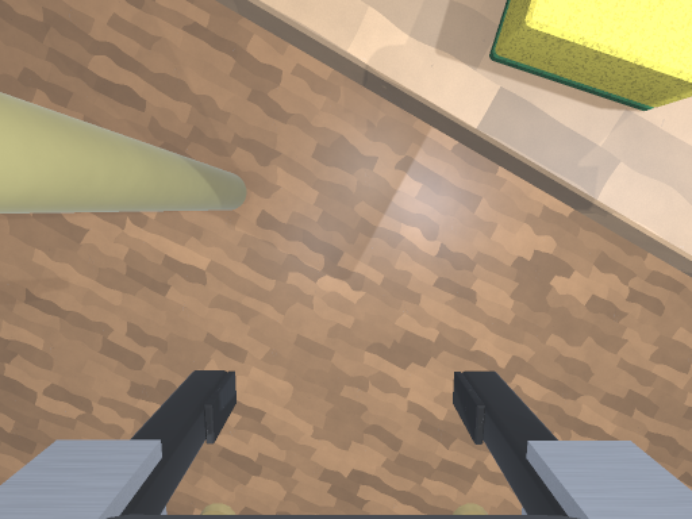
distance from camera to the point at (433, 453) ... 97.1 centimeters.
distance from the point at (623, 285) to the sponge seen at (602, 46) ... 99.1 centimeters.
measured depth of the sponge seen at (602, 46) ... 15.8 centimeters.
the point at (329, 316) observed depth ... 90.6 centimeters.
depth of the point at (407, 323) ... 91.6 centimeters.
